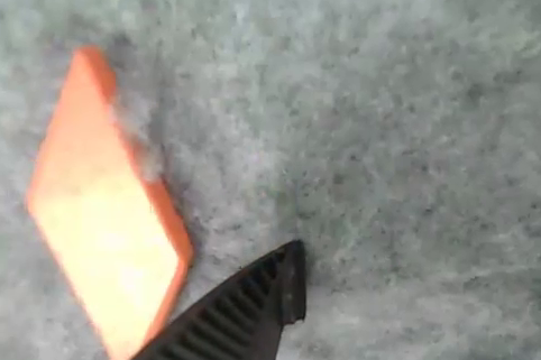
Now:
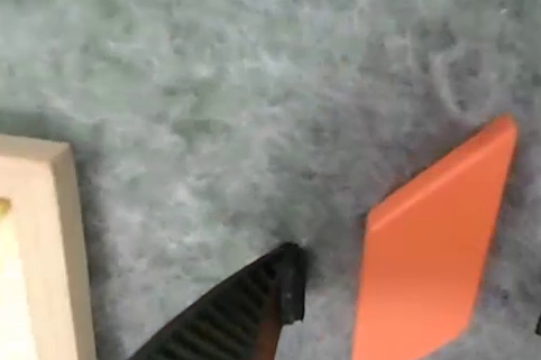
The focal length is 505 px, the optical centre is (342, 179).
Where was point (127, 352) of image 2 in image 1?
out of view
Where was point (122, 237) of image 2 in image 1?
out of view
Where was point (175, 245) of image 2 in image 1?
out of view
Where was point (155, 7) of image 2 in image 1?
out of view
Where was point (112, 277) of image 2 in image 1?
out of view
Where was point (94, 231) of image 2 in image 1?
out of view
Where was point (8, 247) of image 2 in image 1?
out of view
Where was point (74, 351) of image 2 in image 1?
out of view
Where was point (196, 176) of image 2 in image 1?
out of view
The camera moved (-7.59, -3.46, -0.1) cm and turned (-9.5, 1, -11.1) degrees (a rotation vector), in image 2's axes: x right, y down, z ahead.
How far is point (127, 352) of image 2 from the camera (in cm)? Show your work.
Match in image 1: out of view, so can't triangulate
Depth by eye ≈ 12.8 cm
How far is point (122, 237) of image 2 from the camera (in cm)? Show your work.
Match in image 1: out of view, so can't triangulate
Depth by eye ≈ 11.4 cm
